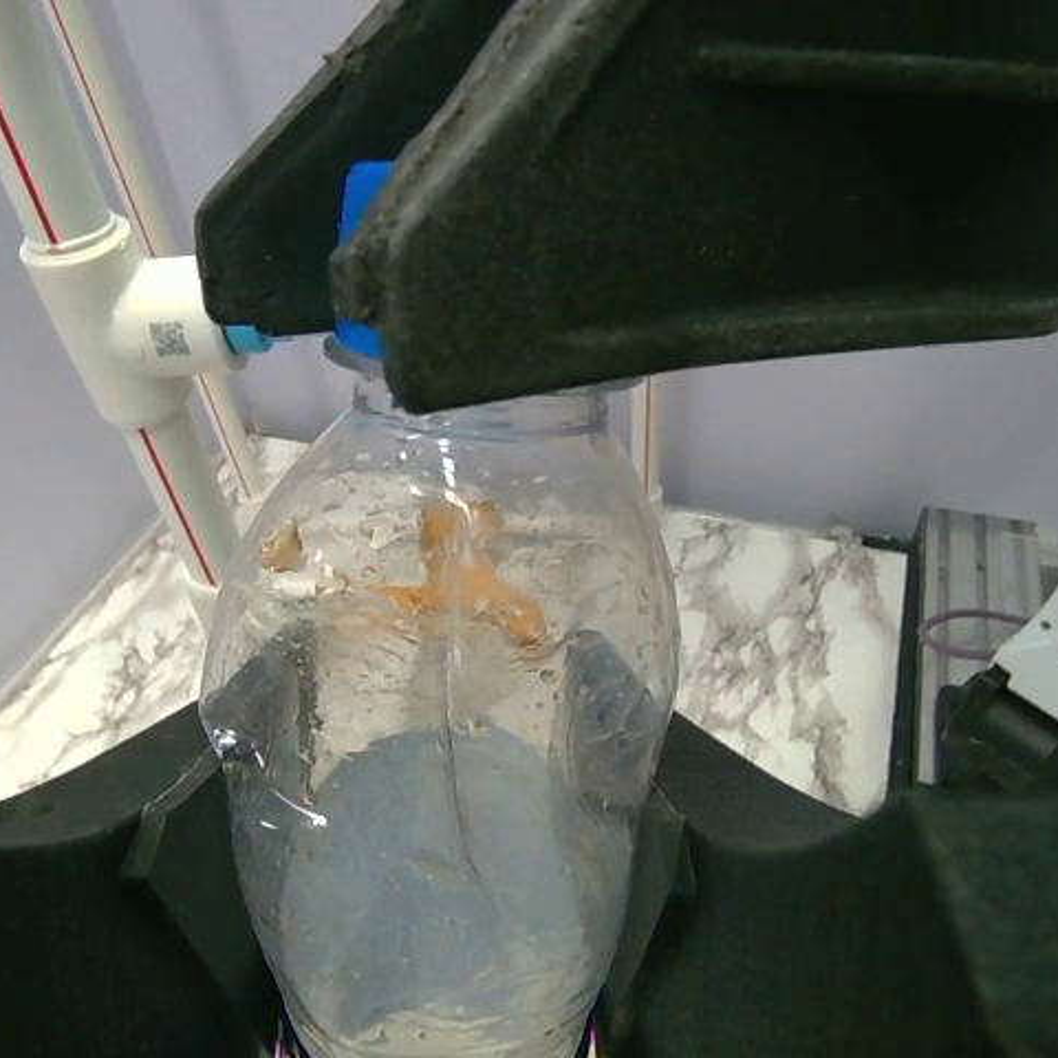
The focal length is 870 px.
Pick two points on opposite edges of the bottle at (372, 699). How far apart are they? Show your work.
True span ≈ 5.0 cm
Endpoints: (206, 661), (652, 764)
Span in pixels = √((652 - 206)² + (764 - 661)²) = 458 px
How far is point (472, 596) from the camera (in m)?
0.080
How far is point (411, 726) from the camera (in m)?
0.081
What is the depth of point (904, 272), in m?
0.085
